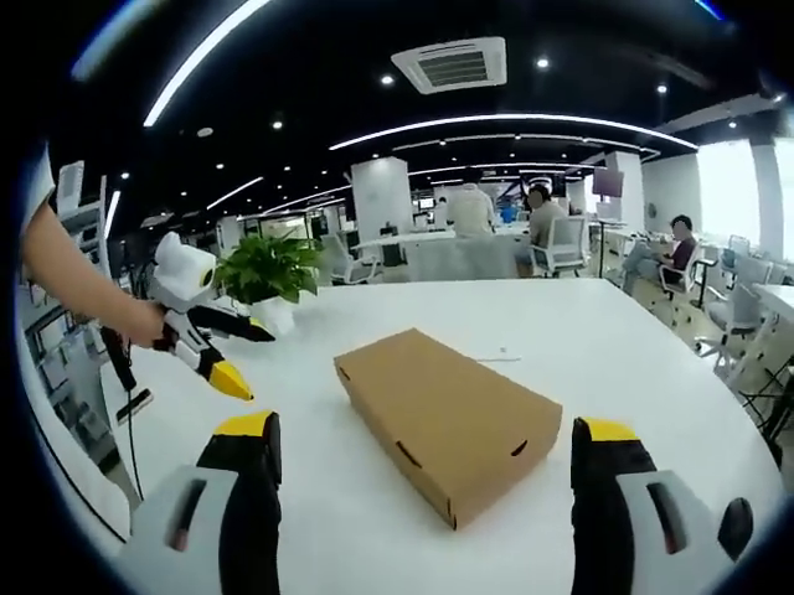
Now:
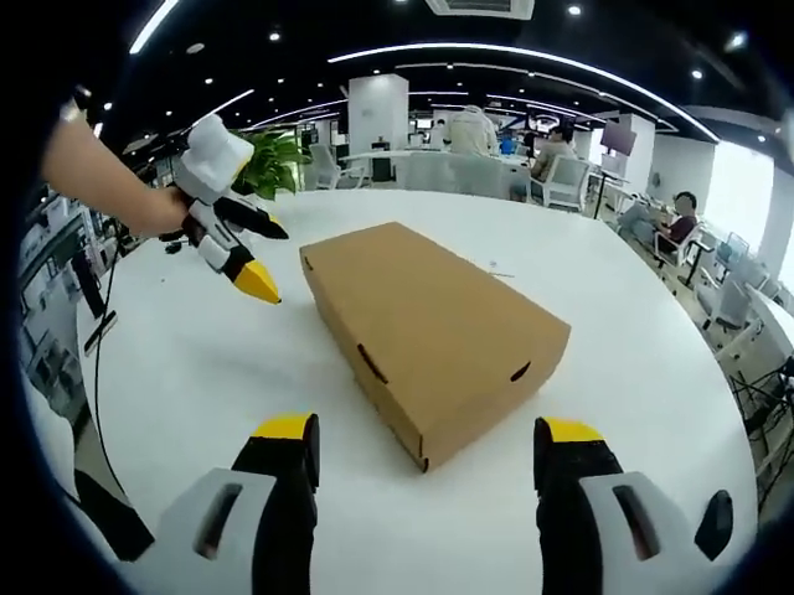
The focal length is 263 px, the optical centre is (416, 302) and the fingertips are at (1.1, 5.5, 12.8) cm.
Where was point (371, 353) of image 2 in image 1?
[408, 447]
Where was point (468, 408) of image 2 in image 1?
[481, 478]
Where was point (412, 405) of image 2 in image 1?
[440, 477]
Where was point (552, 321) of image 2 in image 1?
[546, 404]
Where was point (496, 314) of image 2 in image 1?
[500, 405]
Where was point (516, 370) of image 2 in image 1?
[515, 447]
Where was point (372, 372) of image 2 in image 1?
[409, 460]
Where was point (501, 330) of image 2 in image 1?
[504, 418]
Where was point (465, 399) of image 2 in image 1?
[478, 472]
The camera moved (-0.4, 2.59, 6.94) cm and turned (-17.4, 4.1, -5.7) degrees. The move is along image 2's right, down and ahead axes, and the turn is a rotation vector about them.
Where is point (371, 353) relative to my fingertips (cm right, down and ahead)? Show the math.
In image 1: (408, 447)
Lens distortion: too large to triangulate
Depth ≈ 17.5 cm
Right of the camera = (x - centre x) * depth / focal length = (371 - 416) * 17.5 / 263 = -3.0 cm
Down from the camera = (y - centre y) * depth / focal length = (353 - 302) * 17.5 / 263 = 3.4 cm
Offset = (right, down, depth) - fingertips = (-3.0, 3.4, 17.5) - (1.1, 5.5, 12.8) = (-4.1, -2.1, 4.7) cm
If I closed now, would that point be between the fingertips? no
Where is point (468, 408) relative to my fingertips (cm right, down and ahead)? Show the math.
In image 1: (481, 478)
Lens distortion: too large to triangulate
Depth ≈ 14.5 cm
Right of the camera ≈ 3.1 cm
Down from the camera ≈ 6.3 cm
Offset = (right, down, depth) - fingertips = (3.1, 6.3, 14.5) - (1.1, 5.5, 12.8) = (2.0, 0.8, 1.7) cm
If I closed now, would that point be between the fingertips? no
